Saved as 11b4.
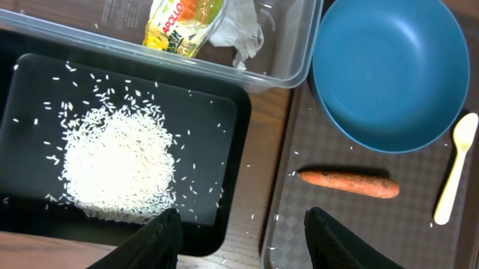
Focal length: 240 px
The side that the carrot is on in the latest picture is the right.
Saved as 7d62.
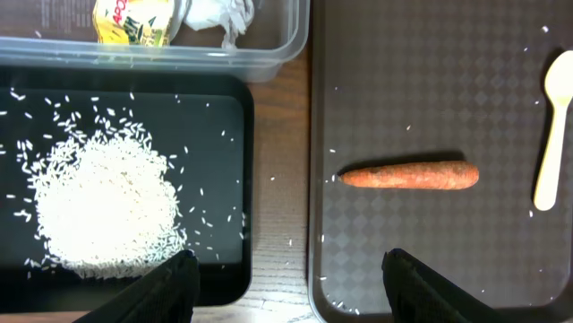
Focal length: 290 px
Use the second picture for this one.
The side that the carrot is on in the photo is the right.
